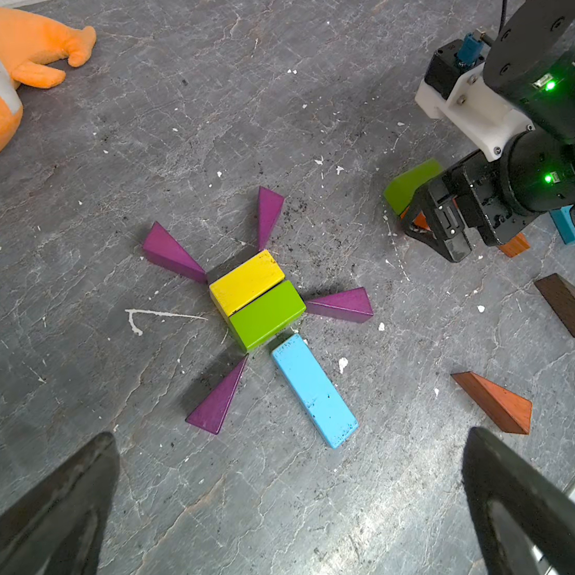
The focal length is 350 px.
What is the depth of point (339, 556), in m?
0.260
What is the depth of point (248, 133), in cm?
38.6
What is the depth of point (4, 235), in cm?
30.4
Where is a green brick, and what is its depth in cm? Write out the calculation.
Location: (265, 313)
Edges: (237, 336), (299, 294)
Size in the image = sqrt((299 - 237)^2 + (336 - 294)^2) = 75 px
Actual size ≈ 6.1 cm
Distance = focal length * actual size / size in the image = 350 * 6.1 / 75 = 28.5 cm
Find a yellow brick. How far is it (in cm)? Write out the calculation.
Location: (246, 279)
Edges: (215, 305), (276, 261)
Size in the image = sqrt((276 - 215)^2 + (305 - 261)^2) = 75 px
Actual size ≈ 6.2 cm
Distance = focal length * actual size / size in the image = 350 * 6.2 / 75 = 28.9 cm
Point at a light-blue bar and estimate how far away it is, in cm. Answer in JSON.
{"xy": [314, 389], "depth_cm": 28.6}
